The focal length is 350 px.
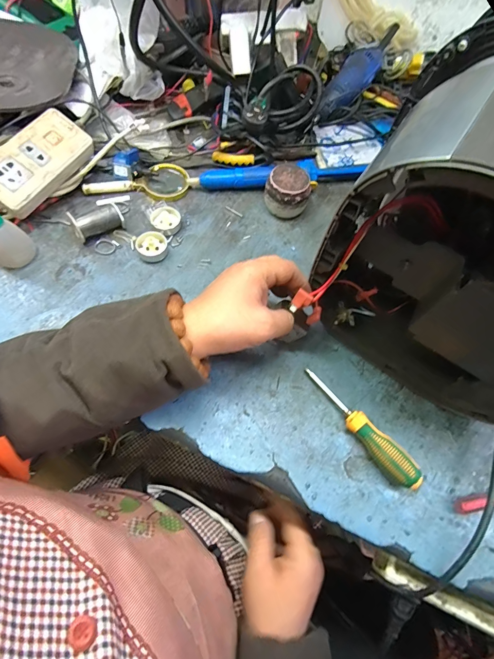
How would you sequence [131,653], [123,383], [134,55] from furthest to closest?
1. [134,55]
2. [123,383]
3. [131,653]

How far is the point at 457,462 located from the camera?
377 mm

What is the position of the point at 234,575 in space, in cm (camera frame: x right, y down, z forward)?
(-1.5, 28.2, 40.1)

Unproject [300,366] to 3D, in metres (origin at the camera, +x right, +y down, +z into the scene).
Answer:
(0.064, 0.044, 0.416)

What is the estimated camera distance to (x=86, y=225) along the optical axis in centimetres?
46.4

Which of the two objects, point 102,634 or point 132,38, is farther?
point 132,38

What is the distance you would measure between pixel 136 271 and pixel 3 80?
0.329 m

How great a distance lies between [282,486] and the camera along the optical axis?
358 mm

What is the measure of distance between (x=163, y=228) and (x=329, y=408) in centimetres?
32.6

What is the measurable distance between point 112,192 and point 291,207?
265 millimetres

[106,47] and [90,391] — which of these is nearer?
[90,391]

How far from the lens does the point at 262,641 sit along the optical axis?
330mm

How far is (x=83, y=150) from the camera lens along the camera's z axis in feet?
1.599

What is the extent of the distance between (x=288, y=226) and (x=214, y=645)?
0.486m

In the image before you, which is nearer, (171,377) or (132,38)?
(171,377)

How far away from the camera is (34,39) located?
0.558 metres

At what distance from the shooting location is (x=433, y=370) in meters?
0.385

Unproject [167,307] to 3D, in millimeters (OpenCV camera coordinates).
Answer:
(-70, -19, 307)

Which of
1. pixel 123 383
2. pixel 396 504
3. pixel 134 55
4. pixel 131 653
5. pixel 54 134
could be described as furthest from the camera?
pixel 134 55

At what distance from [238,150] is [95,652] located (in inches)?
23.61

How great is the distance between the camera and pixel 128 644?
0.707 feet

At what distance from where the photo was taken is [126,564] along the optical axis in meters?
0.252

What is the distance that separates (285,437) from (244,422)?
0.152 feet
